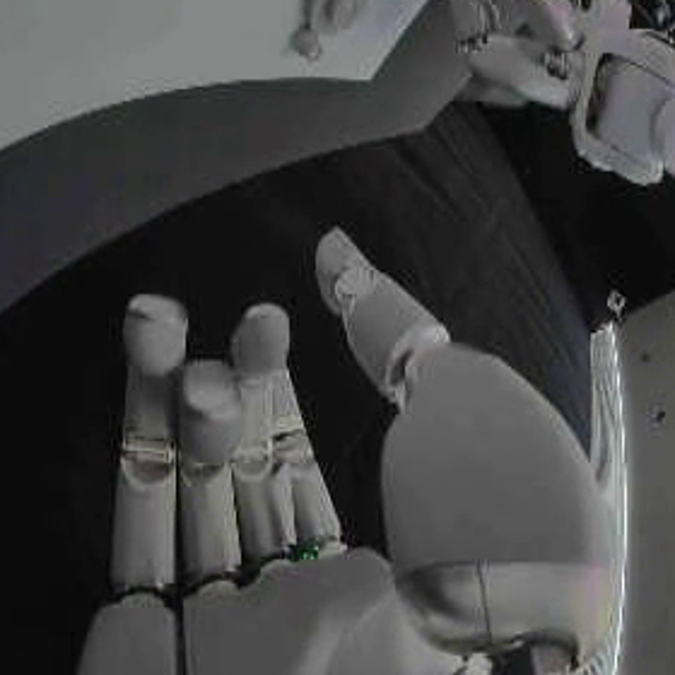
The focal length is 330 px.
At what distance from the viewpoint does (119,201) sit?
0.23 m

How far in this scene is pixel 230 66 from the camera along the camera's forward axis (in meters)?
0.20

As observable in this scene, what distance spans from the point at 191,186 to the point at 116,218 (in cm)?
8.4

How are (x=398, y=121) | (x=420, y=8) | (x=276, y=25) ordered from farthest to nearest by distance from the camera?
1. (x=398, y=121)
2. (x=420, y=8)
3. (x=276, y=25)

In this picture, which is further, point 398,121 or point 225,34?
point 398,121

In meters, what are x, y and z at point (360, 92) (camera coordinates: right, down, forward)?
(0.030, -0.265, 0.394)

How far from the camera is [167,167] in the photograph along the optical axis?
0.25 metres

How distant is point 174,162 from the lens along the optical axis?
0.25 meters

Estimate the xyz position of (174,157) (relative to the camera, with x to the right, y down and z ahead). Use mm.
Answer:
(-141, -126, 247)

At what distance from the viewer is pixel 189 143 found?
24.7 cm

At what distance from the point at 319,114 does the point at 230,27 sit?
0.703 ft

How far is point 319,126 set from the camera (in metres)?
0.40

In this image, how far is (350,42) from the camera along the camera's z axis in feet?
0.90

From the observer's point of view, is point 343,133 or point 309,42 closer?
point 309,42

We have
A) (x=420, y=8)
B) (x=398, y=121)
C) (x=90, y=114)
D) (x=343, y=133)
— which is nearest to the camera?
(x=90, y=114)

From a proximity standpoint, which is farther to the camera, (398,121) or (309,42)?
(398,121)

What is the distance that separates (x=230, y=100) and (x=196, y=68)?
0.06 metres

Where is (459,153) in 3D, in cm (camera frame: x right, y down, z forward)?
(79.2, -98.1, 193.0)

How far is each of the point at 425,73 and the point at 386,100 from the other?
0.271 feet

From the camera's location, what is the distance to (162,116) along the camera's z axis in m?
0.20

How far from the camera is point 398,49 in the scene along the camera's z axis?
13.87 inches

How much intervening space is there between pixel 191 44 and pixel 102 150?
8.4 centimetres

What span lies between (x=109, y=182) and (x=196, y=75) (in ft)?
0.30
